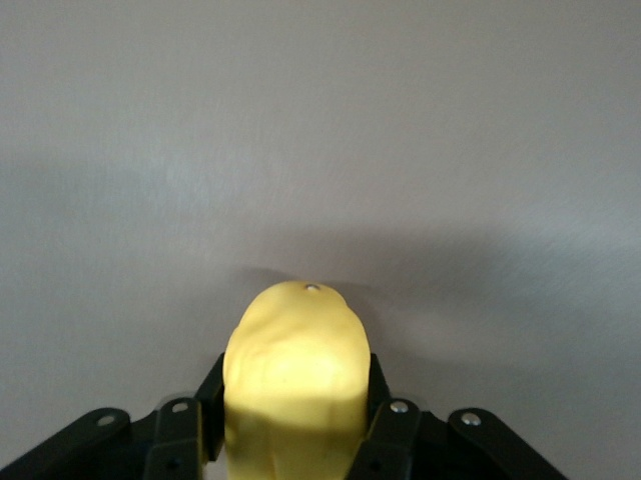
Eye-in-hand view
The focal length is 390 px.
1. How far from the camera would you say the surface at <499, 216> is?
The depth is 162 millimeters.
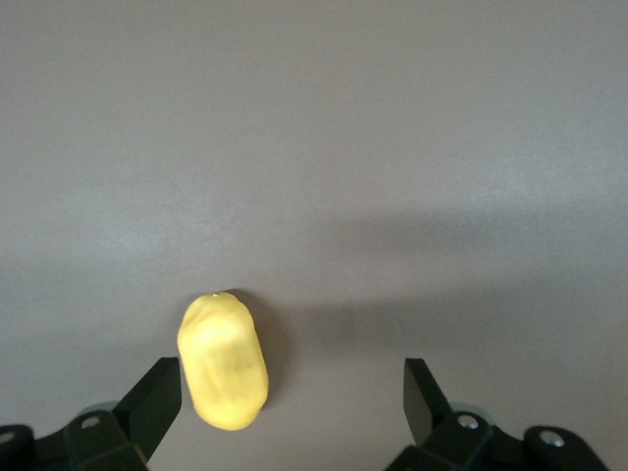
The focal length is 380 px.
2. How far from the camera would you say the surface at <526, 226> is?
The depth is 277 millimeters.
